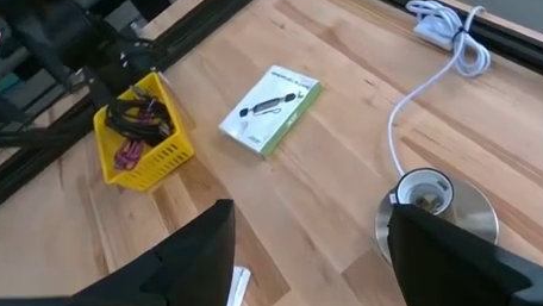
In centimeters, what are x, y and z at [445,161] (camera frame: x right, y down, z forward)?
(16.7, 0.8, 36.6)

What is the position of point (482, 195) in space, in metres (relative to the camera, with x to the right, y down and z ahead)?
(0.177, 0.036, 0.319)

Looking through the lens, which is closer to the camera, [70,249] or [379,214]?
[379,214]

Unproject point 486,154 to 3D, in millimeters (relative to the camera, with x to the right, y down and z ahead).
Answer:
(199, 1, 352)

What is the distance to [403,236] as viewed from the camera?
92 mm

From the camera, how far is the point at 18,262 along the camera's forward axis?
22.23 inches

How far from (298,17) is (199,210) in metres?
0.33

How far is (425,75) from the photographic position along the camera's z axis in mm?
430

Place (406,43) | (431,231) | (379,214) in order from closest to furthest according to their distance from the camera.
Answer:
1. (431,231)
2. (379,214)
3. (406,43)

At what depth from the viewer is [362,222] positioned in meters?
0.37

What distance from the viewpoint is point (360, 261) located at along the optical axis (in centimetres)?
35.3

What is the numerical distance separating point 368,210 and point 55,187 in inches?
19.93

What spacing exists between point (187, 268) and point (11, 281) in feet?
2.02

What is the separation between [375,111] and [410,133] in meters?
0.05

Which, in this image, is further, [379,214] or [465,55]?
[465,55]

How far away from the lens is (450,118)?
388 mm

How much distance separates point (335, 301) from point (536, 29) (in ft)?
4.93

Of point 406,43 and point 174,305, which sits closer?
point 174,305

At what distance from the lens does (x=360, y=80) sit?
1.534 feet

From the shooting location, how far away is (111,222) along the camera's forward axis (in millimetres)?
525

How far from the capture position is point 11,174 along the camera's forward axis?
2.231ft

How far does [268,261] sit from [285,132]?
0.514 ft

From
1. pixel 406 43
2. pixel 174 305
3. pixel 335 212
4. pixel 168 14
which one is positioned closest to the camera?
pixel 174 305
